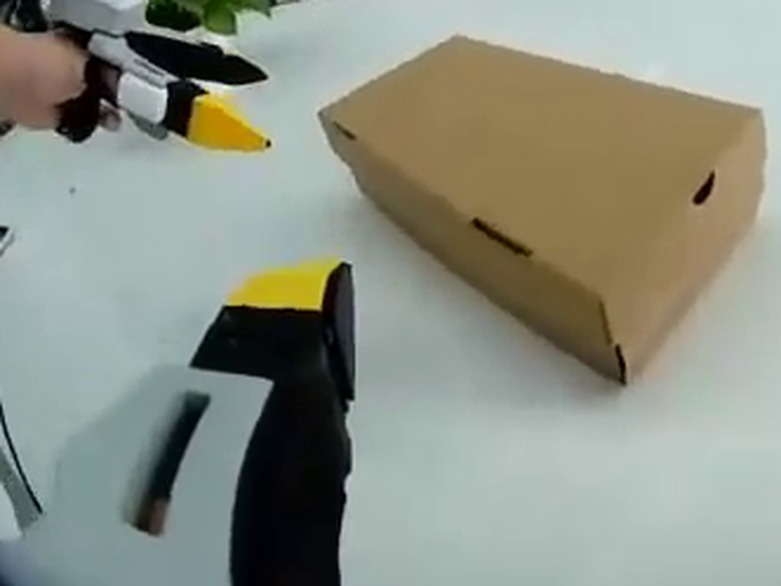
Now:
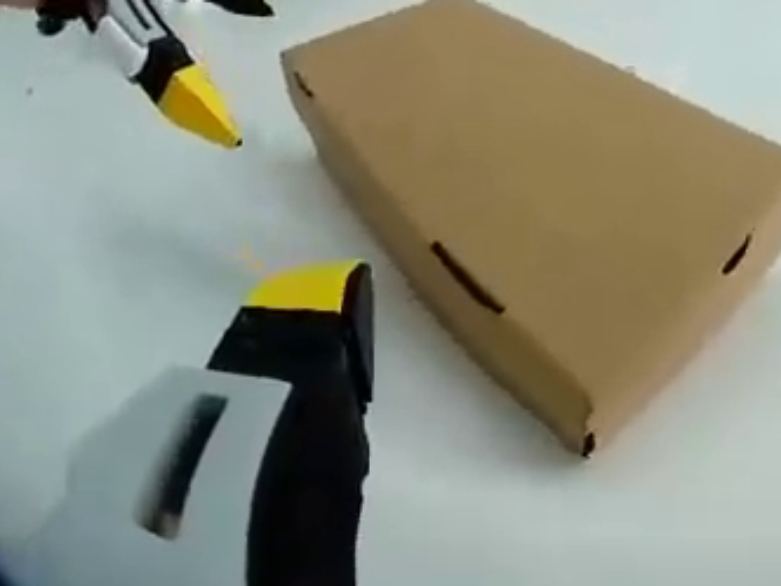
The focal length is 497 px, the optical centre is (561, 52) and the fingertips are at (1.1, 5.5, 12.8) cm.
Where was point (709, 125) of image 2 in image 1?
[680, 100]
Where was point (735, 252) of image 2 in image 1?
[702, 186]
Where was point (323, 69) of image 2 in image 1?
[357, 114]
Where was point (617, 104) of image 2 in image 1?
[604, 99]
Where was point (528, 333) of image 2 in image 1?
[551, 265]
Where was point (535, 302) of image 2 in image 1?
[556, 242]
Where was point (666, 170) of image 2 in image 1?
[646, 138]
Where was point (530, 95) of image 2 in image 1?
[532, 104]
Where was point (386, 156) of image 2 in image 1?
[428, 169]
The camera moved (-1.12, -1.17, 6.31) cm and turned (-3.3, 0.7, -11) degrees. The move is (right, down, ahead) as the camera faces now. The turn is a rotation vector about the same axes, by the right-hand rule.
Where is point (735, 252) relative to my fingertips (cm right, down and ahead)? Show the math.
In image 1: (702, 186)
Lens distortion: too large to triangulate
Estimated depth: about 16.8 cm
Right of the camera: about 6.5 cm
Down from the camera: about 7.5 cm
Offset = (right, down, depth) - fingertips = (6.5, 7.5, 16.8) - (1.1, 5.5, 12.8) = (5.4, 2.0, 4.0) cm
Would the fingertips close on that exact spot? no
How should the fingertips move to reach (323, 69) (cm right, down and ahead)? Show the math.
In image 1: (357, 114)
Lens distortion: too large to triangulate
Estimated depth: about 28.3 cm
Right of the camera: about -14.8 cm
Down from the camera: about 1.0 cm
Offset = (right, down, depth) - fingertips = (-14.8, 1.0, 28.3) - (1.1, 5.5, 12.8) = (-15.9, -4.5, 15.5) cm
Would the fingertips close on that exact spot? no
